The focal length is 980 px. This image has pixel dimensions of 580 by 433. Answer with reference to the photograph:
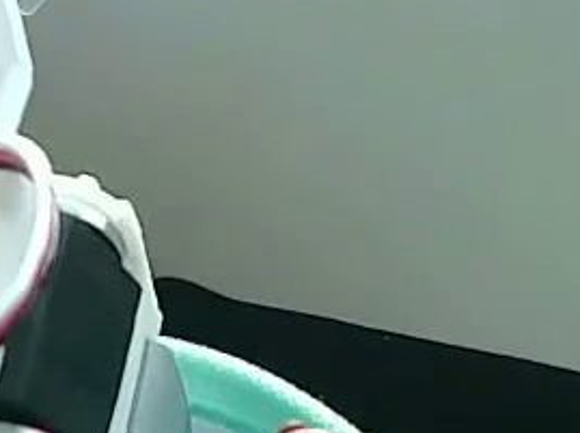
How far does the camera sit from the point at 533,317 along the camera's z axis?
474 millimetres

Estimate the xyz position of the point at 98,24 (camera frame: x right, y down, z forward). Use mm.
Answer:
(-89, -89, 476)

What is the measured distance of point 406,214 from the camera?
472mm

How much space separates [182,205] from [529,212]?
18.3 cm

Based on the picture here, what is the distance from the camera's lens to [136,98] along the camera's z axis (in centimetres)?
49.3

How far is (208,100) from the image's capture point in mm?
479

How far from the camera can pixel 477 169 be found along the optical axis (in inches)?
17.46

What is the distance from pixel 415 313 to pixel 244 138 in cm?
12.4

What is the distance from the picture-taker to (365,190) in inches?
18.66

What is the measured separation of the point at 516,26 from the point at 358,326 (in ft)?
0.633

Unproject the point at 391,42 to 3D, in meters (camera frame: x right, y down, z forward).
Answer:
(0.044, -0.074, 0.426)

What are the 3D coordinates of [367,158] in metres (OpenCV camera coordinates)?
(0.037, -0.027, 0.463)

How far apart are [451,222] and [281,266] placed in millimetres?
101

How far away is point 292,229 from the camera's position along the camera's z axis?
19.86 inches

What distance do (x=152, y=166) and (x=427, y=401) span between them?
186mm

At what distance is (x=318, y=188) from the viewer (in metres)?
0.484

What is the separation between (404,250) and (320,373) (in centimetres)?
7.9

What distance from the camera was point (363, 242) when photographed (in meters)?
0.491
